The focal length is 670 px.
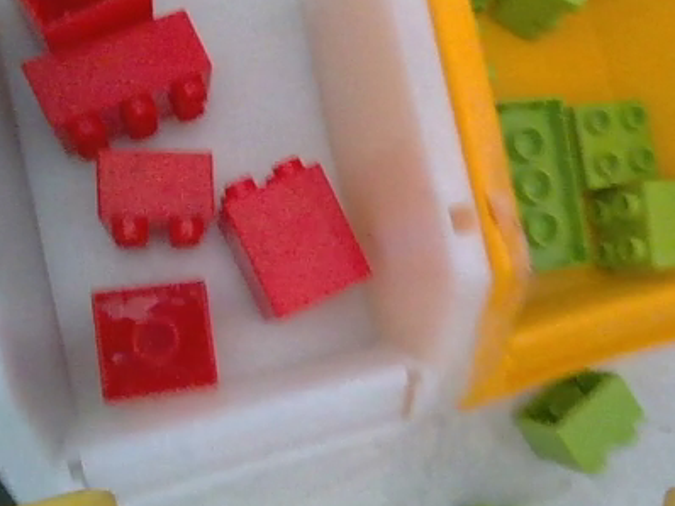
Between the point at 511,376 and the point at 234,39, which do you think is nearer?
the point at 511,376

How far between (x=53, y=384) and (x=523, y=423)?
0.513 feet

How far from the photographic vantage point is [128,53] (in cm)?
19.3

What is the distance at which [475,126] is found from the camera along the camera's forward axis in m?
0.165

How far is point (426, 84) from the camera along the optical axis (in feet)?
0.544

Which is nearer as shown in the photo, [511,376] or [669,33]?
[511,376]

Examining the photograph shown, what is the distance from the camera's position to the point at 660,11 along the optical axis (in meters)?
0.236

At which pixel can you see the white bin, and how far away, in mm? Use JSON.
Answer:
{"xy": [360, 82], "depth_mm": 200}

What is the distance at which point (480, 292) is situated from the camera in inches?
6.47

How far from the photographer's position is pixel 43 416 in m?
0.158

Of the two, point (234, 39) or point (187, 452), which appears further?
point (234, 39)

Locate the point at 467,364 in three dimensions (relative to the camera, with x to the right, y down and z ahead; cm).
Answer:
(3.7, 3.2, 18.7)

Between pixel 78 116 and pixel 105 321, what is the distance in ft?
0.188

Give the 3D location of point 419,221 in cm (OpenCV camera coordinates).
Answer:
(2.2, -0.8, 18.0)

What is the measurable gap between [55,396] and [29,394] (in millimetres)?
30

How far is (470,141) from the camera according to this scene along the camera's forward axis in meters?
0.164

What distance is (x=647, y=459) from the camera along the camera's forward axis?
256mm

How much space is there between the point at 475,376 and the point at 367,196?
0.066m
